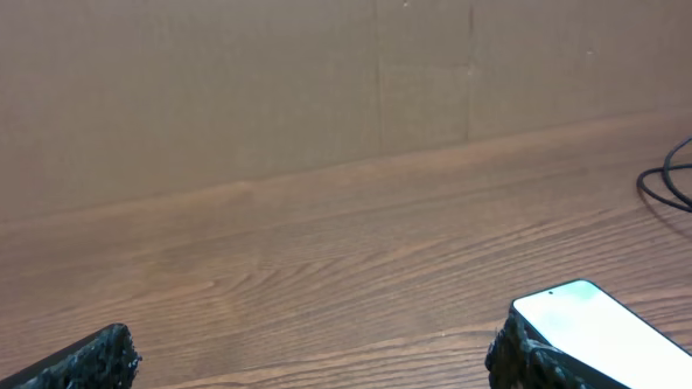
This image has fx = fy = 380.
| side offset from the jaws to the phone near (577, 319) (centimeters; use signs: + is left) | -19.6 |
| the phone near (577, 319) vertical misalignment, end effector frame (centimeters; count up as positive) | -12.8 |
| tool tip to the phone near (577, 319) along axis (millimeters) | 150 |
